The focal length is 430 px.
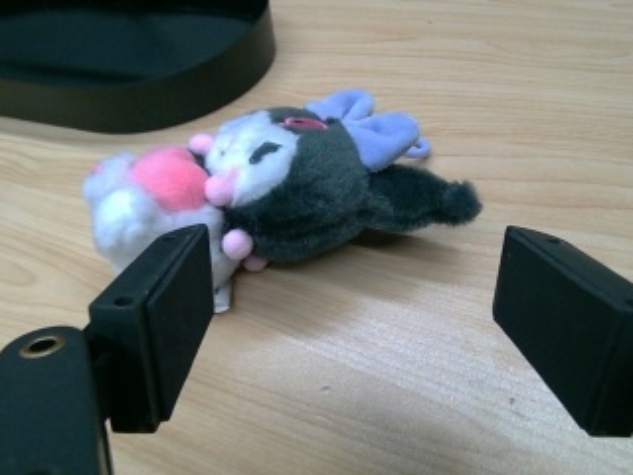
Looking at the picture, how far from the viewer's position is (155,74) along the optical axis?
0.282 m

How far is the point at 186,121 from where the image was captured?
0.245 metres

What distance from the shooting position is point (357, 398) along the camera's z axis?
137mm

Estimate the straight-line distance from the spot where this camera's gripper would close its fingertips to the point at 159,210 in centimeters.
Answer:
5.9

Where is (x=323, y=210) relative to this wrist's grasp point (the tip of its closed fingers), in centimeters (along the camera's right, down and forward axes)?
(-0.7, -1.5, 3.1)

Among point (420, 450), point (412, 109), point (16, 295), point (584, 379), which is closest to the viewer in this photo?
point (584, 379)

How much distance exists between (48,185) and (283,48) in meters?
0.167

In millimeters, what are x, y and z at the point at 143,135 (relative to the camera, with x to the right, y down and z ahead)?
(-97, -57, 242)

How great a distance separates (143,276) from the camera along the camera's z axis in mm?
75

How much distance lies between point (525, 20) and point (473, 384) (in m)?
0.249

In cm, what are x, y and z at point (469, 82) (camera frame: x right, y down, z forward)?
(8.6, -8.7, 24.0)

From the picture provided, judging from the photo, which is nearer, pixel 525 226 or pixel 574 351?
pixel 574 351

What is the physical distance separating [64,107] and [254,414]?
20.6 cm

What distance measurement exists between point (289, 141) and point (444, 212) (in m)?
0.059

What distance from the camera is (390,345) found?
0.483 ft

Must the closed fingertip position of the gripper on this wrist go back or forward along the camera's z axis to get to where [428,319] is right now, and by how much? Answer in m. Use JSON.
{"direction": "forward", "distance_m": 0.040}

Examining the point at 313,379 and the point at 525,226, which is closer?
the point at 313,379

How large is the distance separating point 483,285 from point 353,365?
0.187ft

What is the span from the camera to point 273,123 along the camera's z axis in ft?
0.489

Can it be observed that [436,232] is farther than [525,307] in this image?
Yes

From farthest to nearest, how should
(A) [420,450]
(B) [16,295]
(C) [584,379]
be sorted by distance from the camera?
(B) [16,295] > (A) [420,450] > (C) [584,379]

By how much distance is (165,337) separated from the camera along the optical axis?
7.2 centimetres

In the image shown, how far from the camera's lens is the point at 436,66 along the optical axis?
254 millimetres

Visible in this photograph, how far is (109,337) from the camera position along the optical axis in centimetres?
6.6

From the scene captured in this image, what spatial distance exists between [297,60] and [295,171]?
0.165 meters

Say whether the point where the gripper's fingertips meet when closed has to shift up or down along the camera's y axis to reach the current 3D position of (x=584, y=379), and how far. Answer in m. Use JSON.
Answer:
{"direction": "down", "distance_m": 0.017}

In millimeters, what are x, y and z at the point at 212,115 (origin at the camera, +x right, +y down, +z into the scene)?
(-59, -70, 246)
